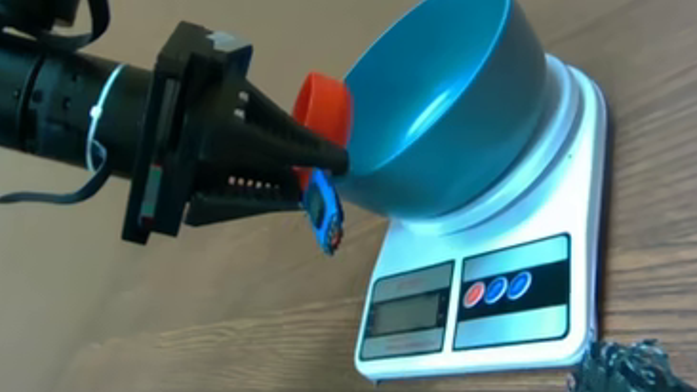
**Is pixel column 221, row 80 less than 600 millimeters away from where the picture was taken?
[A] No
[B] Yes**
[B] Yes

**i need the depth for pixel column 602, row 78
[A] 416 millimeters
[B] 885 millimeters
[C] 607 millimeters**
[A] 416 millimeters

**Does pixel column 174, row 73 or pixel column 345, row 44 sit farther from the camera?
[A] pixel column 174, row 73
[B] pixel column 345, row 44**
[B] pixel column 345, row 44

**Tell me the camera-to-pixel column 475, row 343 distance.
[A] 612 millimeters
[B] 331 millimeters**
[B] 331 millimeters

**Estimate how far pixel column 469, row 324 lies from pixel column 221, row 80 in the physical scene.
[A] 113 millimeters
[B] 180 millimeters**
[B] 180 millimeters

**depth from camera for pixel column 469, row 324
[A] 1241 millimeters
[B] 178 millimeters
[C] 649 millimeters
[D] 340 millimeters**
[D] 340 millimeters

